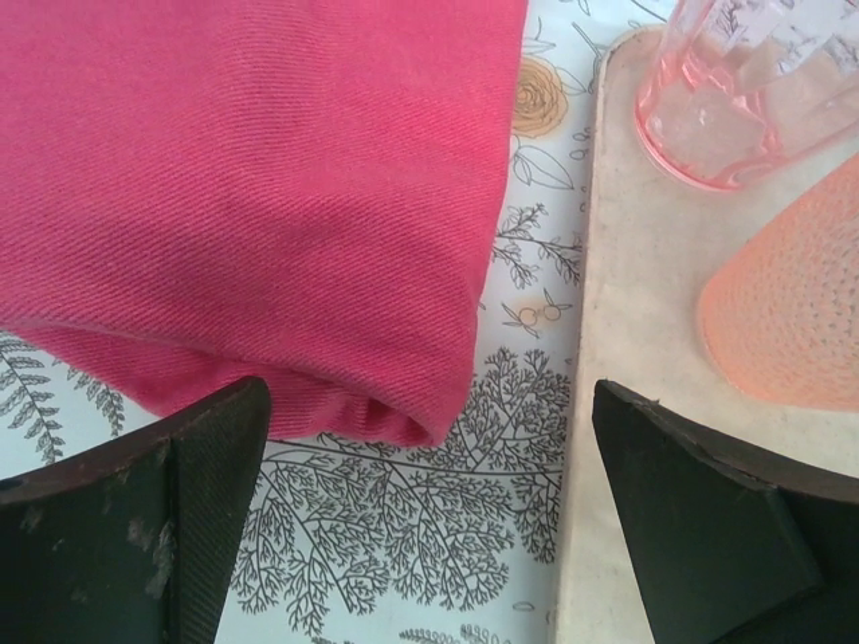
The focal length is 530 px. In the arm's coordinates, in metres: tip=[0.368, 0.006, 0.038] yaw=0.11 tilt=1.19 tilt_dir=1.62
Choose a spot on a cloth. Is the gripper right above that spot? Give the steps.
Cloth: pixel (269, 175)
Where the gripper would land: (428, 389)
Offset right in the image ≈ -0.045 m
Offset up in the image ≈ 0.050 m
Image right, in the arm's axes = (cos(yaw), sin(yaw)) = (cos(0.11), sin(0.11)) = (0.994, 0.110)
Image up, in the arm's axes = (-sin(yaw), cos(yaw)) = (-0.110, 0.994)
Move = offset right · image right + offset up · image up = -0.045 · (0.994, 0.110) + 0.050 · (-0.110, 0.994) = (-0.050, 0.045) m
Target = tip + move = (0.368, 0.006) + (-0.050, 0.045) = (0.318, 0.051) m
Distance to move = √((-0.050)² + 0.045²) = 0.067 m
Lined up (within 0.02 m)? 0.067 ≥ 0.02, so no
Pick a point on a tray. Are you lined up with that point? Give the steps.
Tray: pixel (650, 309)
Where the gripper would land: (428, 389)
Offset right in the image ≈ 0.084 m
Offset up in the image ≈ 0.036 m
Image right, in the arm's axes = (cos(yaw), sin(yaw)) = (cos(0.11), sin(0.11)) = (0.994, 0.110)
Image up, in the arm's axes = (-sin(yaw), cos(yaw)) = (-0.110, 0.994)
Move = offset right · image right + offset up · image up = 0.084 · (0.994, 0.110) + 0.036 · (-0.110, 0.994) = (0.080, 0.045) m
Target = tip + move = (0.368, 0.006) + (0.080, 0.045) = (0.448, 0.051) m
Distance to move = √(0.080² + 0.045²) = 0.092 m
Lined up (within 0.02 m)? 0.092 ≥ 0.02, so no
